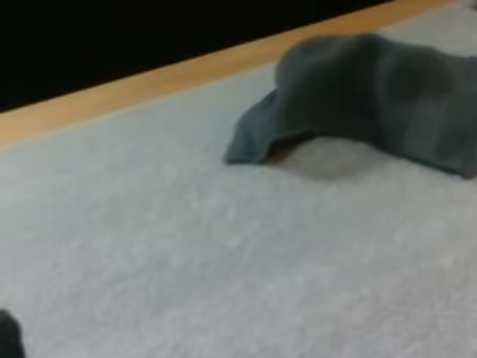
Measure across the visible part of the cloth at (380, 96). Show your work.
Actual span ≈ 8.6 cm
Edge pixels: (377, 147), (384, 38)
Apparent span = √((384 - 377)² + (147 - 38)²) = 109 px
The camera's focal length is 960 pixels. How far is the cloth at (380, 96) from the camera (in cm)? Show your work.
Depth = focal length · actual span / apparent span = 960 · 8.6 / 109 = 75.7 cm
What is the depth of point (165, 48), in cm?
114.7
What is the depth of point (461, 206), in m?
0.665
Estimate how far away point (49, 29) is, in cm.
105.5
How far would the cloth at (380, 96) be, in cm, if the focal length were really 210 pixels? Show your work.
Depth = focal length · actual span / apparent span = 210 · 8.6 / 109 = 16.6 cm
